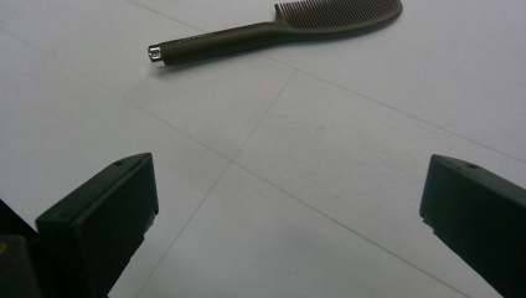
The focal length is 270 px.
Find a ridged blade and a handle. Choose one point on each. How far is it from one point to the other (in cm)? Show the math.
Ridged blade: at (308, 14), depth ≈ 23.2 cm
Handle: at (209, 46), depth ≈ 21.6 cm
Difference across the image ≈ 8.9 cm
Depth difference = 23.2 - 21.6 = 1.6 cm
Straight-line distance = sqrt(difference across the image^2 + depth difference^2) = sqrt(8.9^2 + 1.6^2) = 9.0 cm
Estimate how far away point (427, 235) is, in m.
0.157
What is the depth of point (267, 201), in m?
0.175
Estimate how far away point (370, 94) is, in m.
0.200
